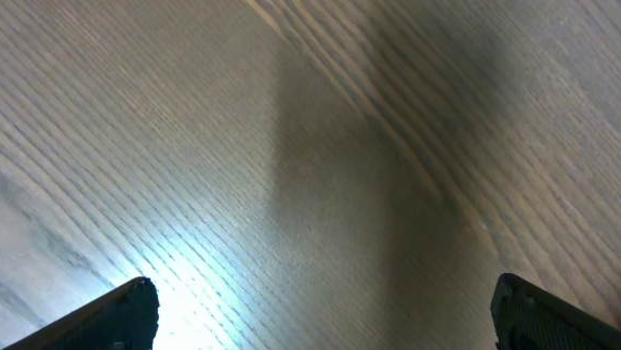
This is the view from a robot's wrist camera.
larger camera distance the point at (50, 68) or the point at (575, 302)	point at (575, 302)
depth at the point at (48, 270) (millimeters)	217
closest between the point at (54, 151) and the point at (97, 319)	point at (97, 319)
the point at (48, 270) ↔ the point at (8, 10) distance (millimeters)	164
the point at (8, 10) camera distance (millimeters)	220
